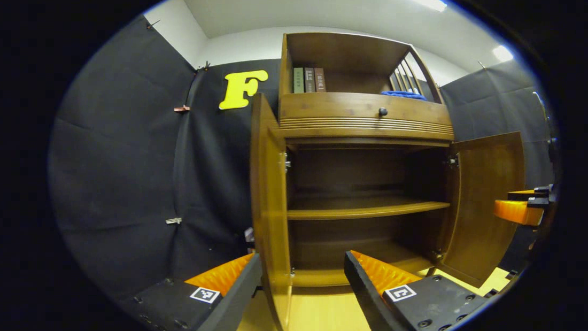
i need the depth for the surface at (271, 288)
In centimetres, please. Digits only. 15.7
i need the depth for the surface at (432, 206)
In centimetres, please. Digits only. 37.2
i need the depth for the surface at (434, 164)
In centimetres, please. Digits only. 45.1
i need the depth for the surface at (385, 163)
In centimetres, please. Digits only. 72.0
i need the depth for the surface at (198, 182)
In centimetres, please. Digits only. 82.3
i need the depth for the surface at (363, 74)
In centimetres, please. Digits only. 75.8
